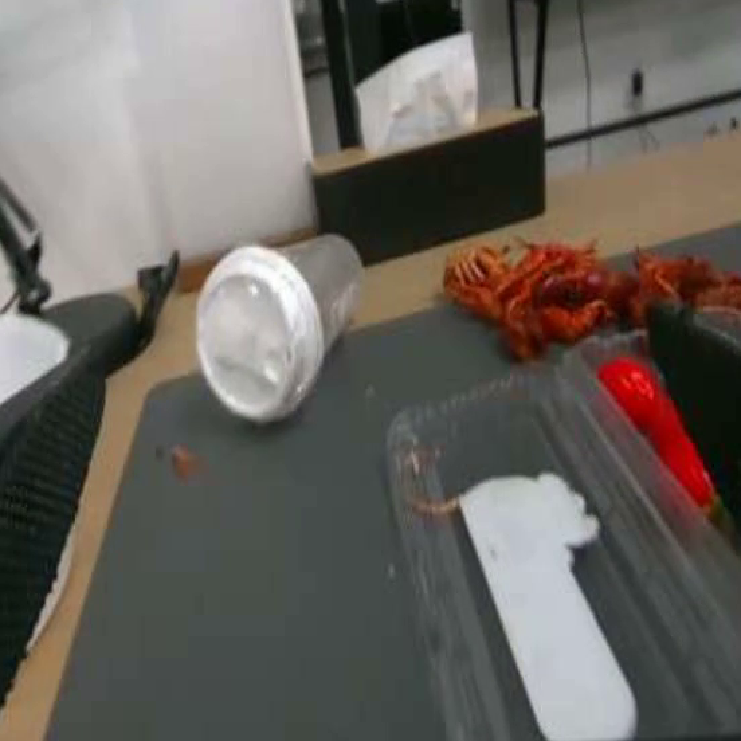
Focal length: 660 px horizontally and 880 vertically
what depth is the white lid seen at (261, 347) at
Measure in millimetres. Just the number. 409
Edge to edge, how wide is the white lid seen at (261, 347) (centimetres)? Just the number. 8.1
